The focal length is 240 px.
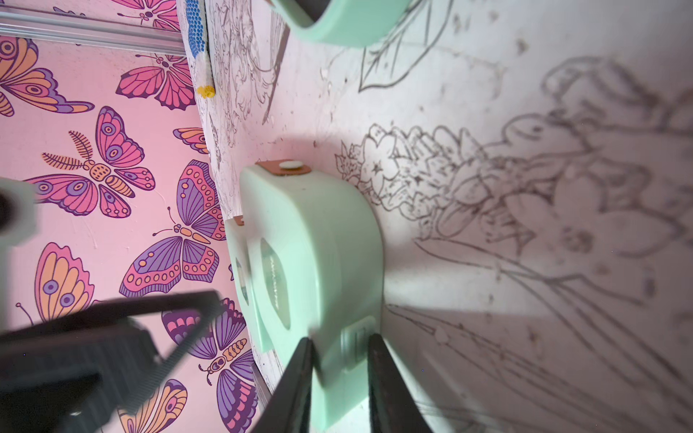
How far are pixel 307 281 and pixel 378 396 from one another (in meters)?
0.04

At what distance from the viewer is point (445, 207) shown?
0.07m

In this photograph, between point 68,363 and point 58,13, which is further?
point 58,13

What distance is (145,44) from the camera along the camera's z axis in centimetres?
53.5

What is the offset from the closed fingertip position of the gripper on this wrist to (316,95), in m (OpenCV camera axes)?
(-0.012, -0.100, 0.016)

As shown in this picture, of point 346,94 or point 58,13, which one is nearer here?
point 346,94

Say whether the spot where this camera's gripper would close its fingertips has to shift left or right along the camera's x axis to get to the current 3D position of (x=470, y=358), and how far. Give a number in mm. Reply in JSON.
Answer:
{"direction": "right", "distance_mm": 35}

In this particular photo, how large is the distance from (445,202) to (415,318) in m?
0.04

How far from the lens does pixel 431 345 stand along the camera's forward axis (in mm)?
79

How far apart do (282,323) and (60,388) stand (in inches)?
3.08

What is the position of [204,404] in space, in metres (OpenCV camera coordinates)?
(-0.300, 0.395, 0.532)

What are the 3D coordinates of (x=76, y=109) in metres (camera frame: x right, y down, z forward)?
(-0.522, -0.187, 0.478)

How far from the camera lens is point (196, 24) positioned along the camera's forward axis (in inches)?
11.45

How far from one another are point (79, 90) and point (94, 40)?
0.333 ft

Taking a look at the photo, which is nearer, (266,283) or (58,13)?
(266,283)

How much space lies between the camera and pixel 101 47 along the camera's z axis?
1.663 feet

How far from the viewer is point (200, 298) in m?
0.15

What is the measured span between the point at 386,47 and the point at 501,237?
0.194 feet

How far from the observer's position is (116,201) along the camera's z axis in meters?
0.49

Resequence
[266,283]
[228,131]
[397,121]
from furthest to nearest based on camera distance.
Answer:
[228,131] > [266,283] > [397,121]

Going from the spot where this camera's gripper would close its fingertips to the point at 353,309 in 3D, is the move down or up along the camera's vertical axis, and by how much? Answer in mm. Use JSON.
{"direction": "up", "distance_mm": 18}

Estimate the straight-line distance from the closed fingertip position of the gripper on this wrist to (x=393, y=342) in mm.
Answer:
20

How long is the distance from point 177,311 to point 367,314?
12.7 centimetres

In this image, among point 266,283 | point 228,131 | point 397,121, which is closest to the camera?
point 397,121

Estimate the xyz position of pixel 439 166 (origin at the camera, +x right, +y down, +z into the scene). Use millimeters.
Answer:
(26, -11, 65)

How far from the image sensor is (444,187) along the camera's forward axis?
0.07 m

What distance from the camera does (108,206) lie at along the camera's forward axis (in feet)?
1.59
